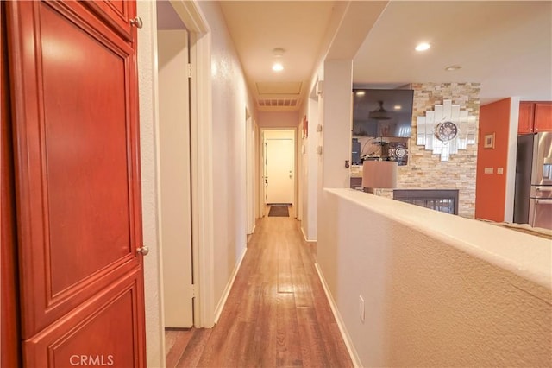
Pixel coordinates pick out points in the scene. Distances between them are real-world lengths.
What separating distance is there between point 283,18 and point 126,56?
184 centimetres

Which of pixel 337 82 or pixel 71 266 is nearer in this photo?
pixel 71 266

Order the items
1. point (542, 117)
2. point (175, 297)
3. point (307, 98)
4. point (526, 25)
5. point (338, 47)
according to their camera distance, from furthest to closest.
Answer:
point (542, 117), point (307, 98), point (526, 25), point (338, 47), point (175, 297)

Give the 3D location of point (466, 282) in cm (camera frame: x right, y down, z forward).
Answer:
(43, 22, 56)

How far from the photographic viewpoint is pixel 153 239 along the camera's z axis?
1044 mm

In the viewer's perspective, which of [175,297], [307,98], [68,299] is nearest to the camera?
[68,299]

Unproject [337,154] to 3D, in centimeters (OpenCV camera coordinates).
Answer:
(59, -28, 236)

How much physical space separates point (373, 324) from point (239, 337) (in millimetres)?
955

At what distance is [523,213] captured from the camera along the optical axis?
4.34m

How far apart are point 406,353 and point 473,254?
55 cm

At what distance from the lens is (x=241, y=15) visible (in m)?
2.18

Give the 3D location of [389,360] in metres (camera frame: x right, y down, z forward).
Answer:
(0.46, 0.71, 1.01)

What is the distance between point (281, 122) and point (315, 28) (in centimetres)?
329

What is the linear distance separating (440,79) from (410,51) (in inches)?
52.3

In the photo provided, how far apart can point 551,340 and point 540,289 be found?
77 mm

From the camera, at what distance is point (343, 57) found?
2258 millimetres

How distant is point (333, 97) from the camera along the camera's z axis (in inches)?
91.0

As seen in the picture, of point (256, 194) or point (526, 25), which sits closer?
point (526, 25)

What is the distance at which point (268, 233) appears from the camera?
14.5 feet

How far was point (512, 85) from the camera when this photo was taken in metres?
4.16

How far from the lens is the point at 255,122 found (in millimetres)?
4977

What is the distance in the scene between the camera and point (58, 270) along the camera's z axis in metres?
0.58

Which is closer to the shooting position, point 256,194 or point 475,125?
point 475,125
